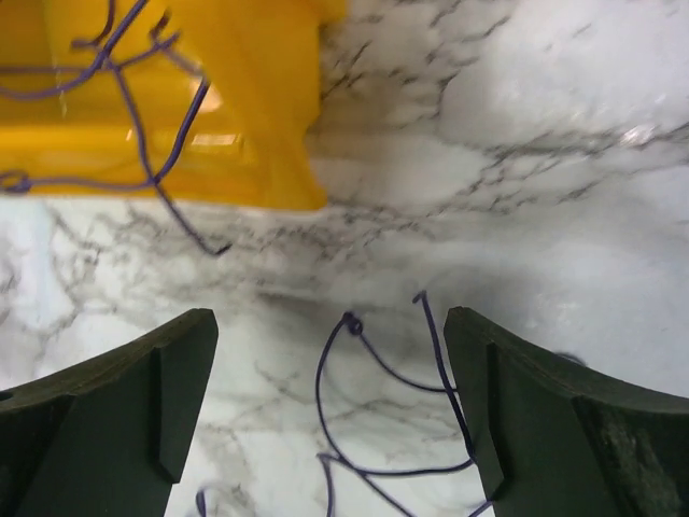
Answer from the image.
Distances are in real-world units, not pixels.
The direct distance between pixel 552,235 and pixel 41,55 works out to 180 mm.
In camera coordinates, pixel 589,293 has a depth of 143 mm.
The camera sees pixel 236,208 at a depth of 163 mm.
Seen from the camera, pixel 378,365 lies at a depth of 169 mm.
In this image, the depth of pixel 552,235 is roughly 140 mm.
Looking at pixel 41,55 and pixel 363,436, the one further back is pixel 363,436.
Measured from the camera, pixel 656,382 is 146 mm away.
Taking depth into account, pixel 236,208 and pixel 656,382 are 165 mm apart.
